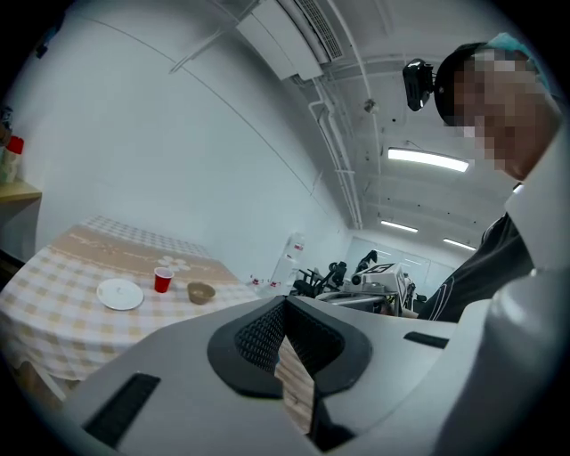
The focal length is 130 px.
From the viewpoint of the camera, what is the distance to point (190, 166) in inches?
39.31

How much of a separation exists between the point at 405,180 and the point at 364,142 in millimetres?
1506

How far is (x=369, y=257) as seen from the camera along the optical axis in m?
2.564

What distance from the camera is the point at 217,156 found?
1.155m

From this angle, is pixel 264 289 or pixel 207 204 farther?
pixel 264 289

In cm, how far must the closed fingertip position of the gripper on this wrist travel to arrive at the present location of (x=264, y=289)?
179.4

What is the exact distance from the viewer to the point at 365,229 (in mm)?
4551

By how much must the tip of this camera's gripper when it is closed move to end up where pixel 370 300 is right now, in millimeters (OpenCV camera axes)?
(111, 45, 43)

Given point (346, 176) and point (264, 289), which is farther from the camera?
point (346, 176)

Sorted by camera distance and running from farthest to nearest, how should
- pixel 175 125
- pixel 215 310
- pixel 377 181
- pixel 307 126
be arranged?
pixel 377 181, pixel 307 126, pixel 175 125, pixel 215 310

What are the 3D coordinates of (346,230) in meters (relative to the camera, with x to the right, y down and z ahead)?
(2.227, 0.054, 4.605)

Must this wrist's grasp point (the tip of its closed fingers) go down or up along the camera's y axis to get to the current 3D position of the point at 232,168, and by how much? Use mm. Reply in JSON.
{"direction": "up", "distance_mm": 689}

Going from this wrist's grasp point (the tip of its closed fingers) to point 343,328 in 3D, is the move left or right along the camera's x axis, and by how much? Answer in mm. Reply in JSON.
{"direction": "right", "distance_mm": 22}

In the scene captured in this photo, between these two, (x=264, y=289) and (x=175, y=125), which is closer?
(x=175, y=125)

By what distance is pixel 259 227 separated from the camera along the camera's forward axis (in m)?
1.784

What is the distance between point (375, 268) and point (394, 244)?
17.201 ft

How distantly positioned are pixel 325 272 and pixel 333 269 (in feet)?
5.959

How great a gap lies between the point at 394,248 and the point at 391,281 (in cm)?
526.4

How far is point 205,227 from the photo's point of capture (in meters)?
1.244

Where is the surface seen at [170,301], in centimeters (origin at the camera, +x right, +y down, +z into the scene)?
(-41.0, 26.3, 36.4)

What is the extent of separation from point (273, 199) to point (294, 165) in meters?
0.658

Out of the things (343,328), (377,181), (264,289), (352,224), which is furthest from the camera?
(352,224)

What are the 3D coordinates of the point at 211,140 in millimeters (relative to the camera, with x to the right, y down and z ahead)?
(-695, -848, 1059)

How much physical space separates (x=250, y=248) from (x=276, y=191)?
86.5 centimetres

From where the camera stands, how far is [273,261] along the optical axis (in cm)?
217.5

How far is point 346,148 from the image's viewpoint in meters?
2.357

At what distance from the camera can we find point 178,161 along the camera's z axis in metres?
0.914
